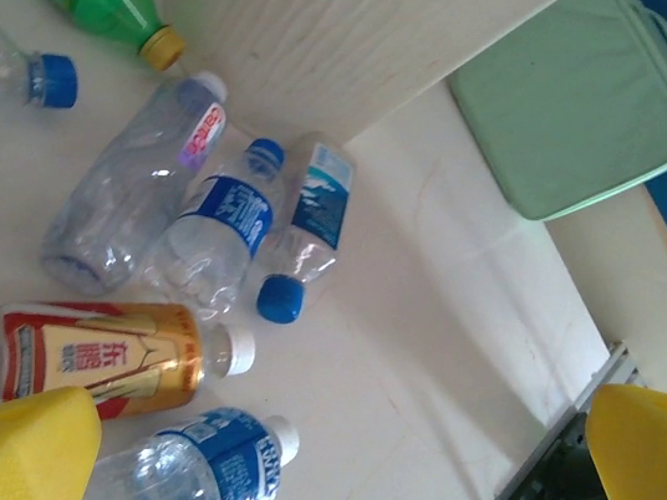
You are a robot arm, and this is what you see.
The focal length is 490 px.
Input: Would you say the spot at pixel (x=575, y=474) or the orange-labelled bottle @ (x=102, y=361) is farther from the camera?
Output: the spot at pixel (x=575, y=474)
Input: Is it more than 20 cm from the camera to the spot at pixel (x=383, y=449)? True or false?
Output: true
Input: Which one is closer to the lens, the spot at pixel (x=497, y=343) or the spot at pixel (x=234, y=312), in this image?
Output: the spot at pixel (x=234, y=312)
